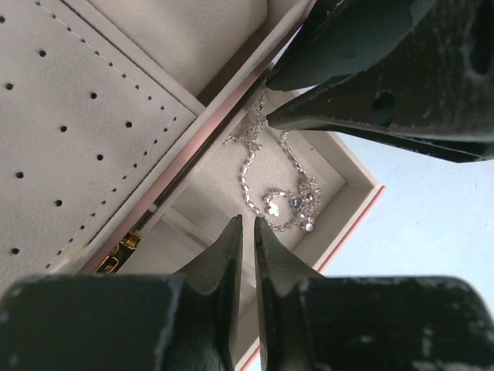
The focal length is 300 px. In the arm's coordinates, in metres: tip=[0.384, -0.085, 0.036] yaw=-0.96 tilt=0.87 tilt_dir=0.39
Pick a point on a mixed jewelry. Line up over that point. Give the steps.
Mixed jewelry: pixel (304, 201)
Spot straight below the gripper: (238, 218)
Offset right in the image ≈ 0.040 m
Offset up in the image ≈ 0.008 m
Image right, in the arm's axes = (cos(yaw), sin(yaw)) = (cos(-0.96), sin(-0.96)) = (0.574, -0.819)
Image up, in the arm's axes = (-sin(yaw), cos(yaw)) = (0.819, 0.574)
Move = offset right * image right + offset up * image up = 0.040 * (0.574, -0.819) + 0.008 * (0.819, 0.574) = (0.030, -0.028) m
Target = tip + move = (0.384, -0.085) + (0.030, -0.028) = (0.414, -0.113) m
Distance to move = sqrt(0.030^2 + (-0.028)^2) = 0.041 m
Already lined up (within 0.02 m)? 0.041 >= 0.02, so no
